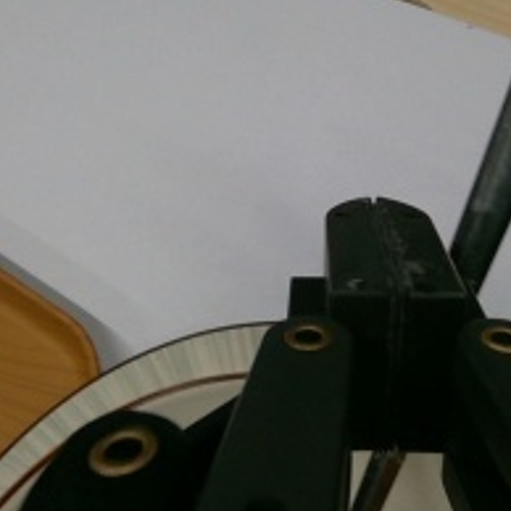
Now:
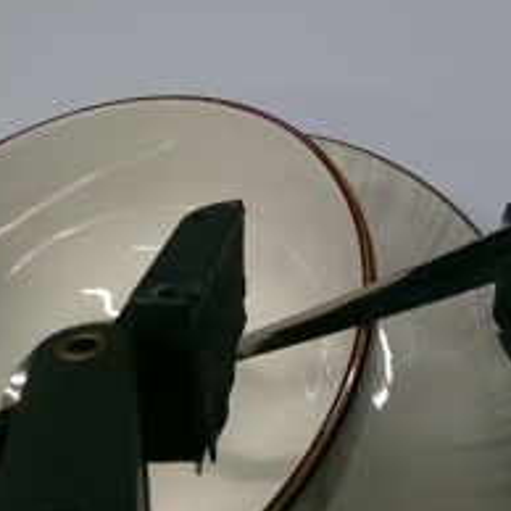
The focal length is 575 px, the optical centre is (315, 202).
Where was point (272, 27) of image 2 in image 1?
[416, 145]
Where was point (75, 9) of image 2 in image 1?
[200, 39]
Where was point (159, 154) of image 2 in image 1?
hidden
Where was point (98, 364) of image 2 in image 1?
on the gripper
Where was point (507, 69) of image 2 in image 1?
out of view
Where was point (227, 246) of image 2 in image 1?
on the gripper
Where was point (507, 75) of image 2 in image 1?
out of view
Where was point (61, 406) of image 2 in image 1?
on the gripper
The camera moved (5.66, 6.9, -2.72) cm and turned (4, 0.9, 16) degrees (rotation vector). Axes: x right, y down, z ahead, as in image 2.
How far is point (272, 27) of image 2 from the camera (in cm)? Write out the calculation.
Match in image 1: (416, 145)
Lens distortion: small
With the camera's turn undone = (416, 145) rotated by (-4, -0.9, -16) degrees = (392, 161)
Disparity in y = 161 - 27 = 134 px
Pixels from centre = 161 - 202 = -41 px
Depth = (focal length * move down - pixels from centre * move ahead) / disparity = (575 * 6.9 - (-41) * (-2.72)) / 134 = (3967.5 - 111.52) / 134 = 3855.98 / 134 = 28.8 cm
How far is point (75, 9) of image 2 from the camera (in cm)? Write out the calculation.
Match in image 1: (200, 39)
Lens distortion: small
With the camera's turn undone = (200, 39) rotated by (-4, -0.9, -16) degrees = (158, 119)
Disparity in y = 119 - 9 = 110 px
Pixels from centre = 119 - 202 = -83 px
Depth = (focal length * move down - pixels from centre * move ahead) / disparity = (575 * 6.9 - (-83) * (-2.72)) / 110 = (3967.5 - 225.76) / 110 = 3741.74 / 110 = 34.0 cm
